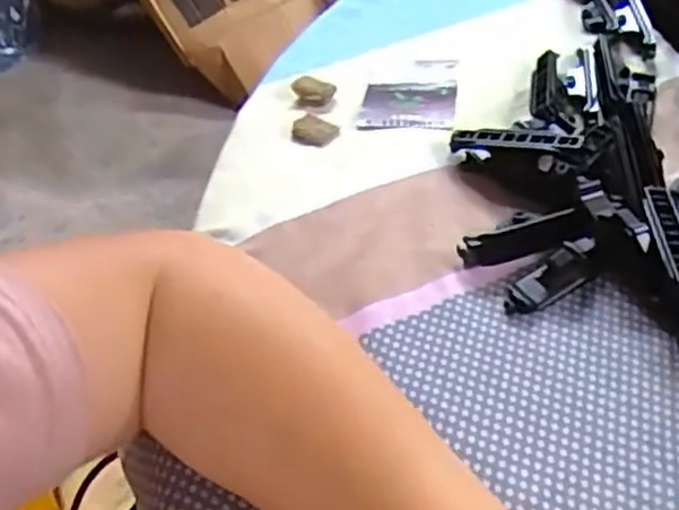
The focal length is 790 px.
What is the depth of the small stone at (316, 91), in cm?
53.2
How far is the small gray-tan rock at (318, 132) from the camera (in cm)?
50.1
